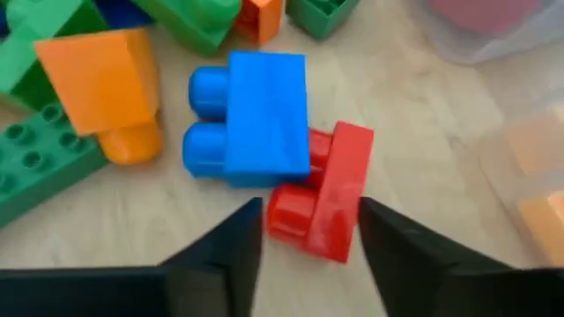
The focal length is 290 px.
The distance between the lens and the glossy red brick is 5 in.
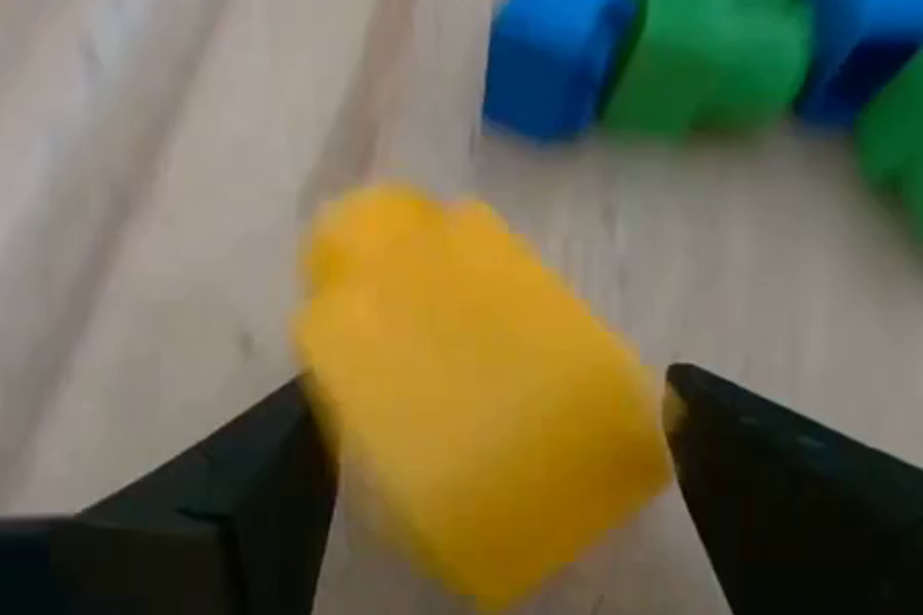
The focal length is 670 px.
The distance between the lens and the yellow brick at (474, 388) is 3 in.
